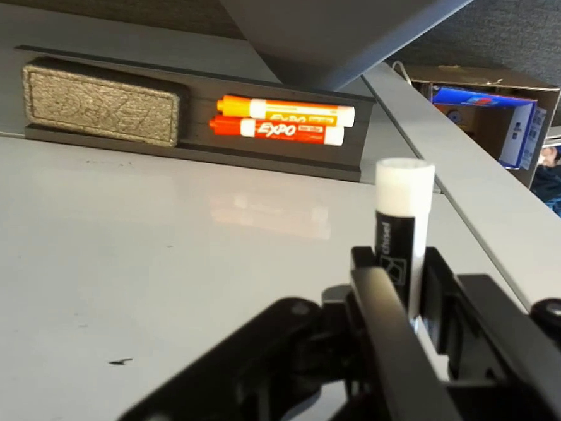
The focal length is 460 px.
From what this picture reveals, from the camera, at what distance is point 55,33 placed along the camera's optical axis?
956 millimetres

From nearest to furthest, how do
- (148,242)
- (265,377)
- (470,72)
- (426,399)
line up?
(426,399)
(265,377)
(148,242)
(470,72)

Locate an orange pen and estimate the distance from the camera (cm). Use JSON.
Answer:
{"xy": [291, 112], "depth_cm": 41.4}

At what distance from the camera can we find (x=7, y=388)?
7.70 inches

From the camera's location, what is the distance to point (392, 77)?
1.055 m

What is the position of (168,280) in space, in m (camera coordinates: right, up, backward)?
(-0.064, -0.040, -0.272)

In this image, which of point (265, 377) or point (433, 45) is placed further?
point (433, 45)

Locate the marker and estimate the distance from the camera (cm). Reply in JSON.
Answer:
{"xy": [402, 235], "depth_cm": 14.3}

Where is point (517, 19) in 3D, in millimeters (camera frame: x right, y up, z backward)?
(648, 525, -1230)

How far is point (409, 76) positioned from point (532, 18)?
455 millimetres

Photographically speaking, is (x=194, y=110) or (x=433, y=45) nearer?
(x=194, y=110)

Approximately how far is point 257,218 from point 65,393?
0.185 meters

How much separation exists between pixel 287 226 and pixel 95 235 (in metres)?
0.130

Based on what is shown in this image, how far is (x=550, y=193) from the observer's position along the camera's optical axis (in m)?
1.233

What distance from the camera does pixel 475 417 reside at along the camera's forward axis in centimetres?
8.1

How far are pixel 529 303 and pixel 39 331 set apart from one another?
0.932 ft

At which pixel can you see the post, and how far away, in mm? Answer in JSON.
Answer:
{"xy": [528, 235], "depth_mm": 385}

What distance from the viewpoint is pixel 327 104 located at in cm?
41.6

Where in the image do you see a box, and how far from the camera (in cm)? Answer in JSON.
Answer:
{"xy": [477, 76], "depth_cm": 114.3}

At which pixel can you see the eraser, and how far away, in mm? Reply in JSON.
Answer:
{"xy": [101, 103], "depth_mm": 404}

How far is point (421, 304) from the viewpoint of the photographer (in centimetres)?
15.7

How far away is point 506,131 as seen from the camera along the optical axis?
1151 millimetres
